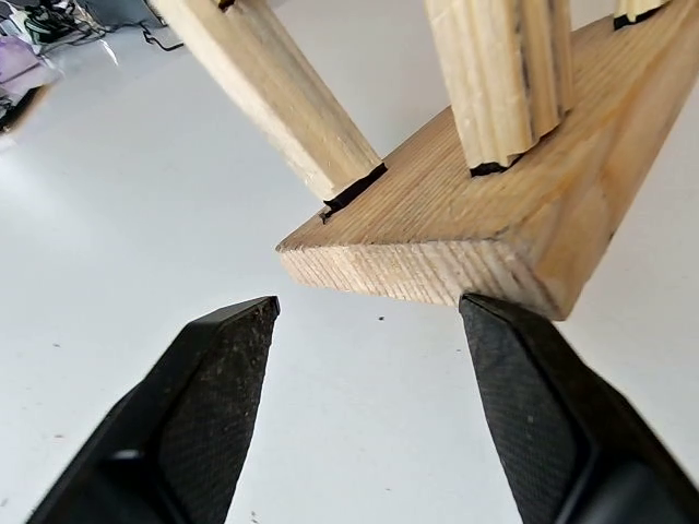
### How far apart are pixel <233, 423> and pixel <435, 259> in real space, point to point in mm? A rough figure will do. Tell me briefly.
Straight-line distance, pixel <233, 423> to pixel <435, 259>: 68 millimeters.

### Check whether the distance from the camera to pixel <233, 423> is below 200 millimeters.
yes

### Out of pixel <525, 349> and pixel <335, 412>, which is closer in? Use a full sentence.
Between pixel <525, 349> and pixel <335, 412>, the one more in the foreground is pixel <525, 349>.

### Distance from pixel <383, 462> to pixel <235, 371> in mm? A rough figure will do. Use a full sentence.
The actual distance between pixel <235, 371> and pixel <383, 462> is close to 94 millimeters.

### Please report the distance between the lens and pixel <229, 379>. Answer in mm. A rough figure will do. Use a full sentence.
The camera sees pixel <229, 379> at a depth of 71 millimeters.

### What's the range from the camera to pixel <383, 462> in mm? A rough figure will do. Use a full sentence.
Along the camera's viewing axis, pixel <383, 462> is 139 millimeters out.

### pixel <435, 259> vs pixel <235, 371>, which is further away
Use a full sentence.
When pixel <435, 259> and pixel <235, 371> are compared by camera distance, the farther is pixel <435, 259>.

### If you measured straight from pixel <335, 412> to pixel <229, 379> with a ruler, what would you get in mm? A rough figure will do. Use a full sentence.
A straight line from pixel <335, 412> to pixel <229, 379> would be 94 millimeters long.

